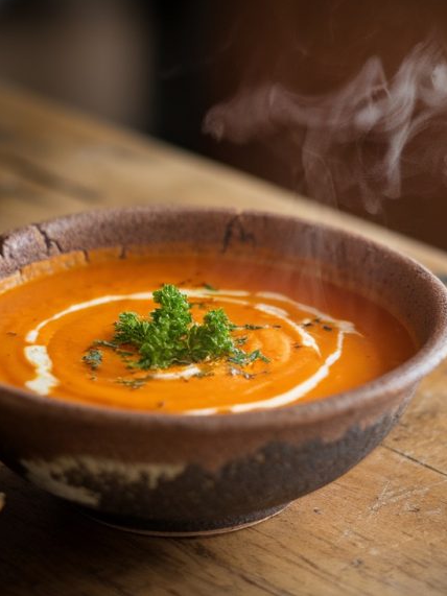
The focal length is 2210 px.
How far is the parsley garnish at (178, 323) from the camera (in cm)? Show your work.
Opposite edges: (111, 340), (268, 360)
Actual size ≈ 5.0 cm
Size in the image = √((268 - 111)² + (360 - 340)²) = 158 px
Depth = focal length · actual size / size in the image = 2210 · 5.0 / 158 = 69.9 cm
